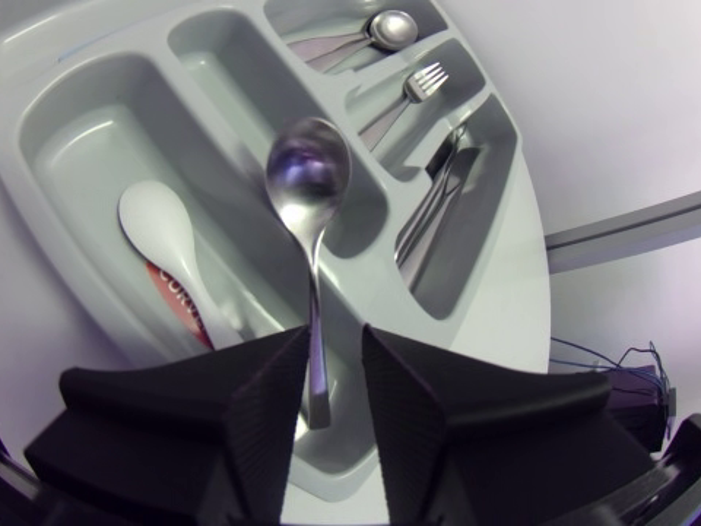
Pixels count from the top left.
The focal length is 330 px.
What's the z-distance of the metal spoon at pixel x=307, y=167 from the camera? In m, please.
0.107 m

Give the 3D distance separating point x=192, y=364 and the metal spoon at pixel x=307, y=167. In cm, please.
7.2 cm

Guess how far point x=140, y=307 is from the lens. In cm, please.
10.6 cm

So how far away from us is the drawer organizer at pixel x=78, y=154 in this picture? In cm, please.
9.4 cm

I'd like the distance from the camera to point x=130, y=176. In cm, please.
11.1 cm

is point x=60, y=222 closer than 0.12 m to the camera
yes

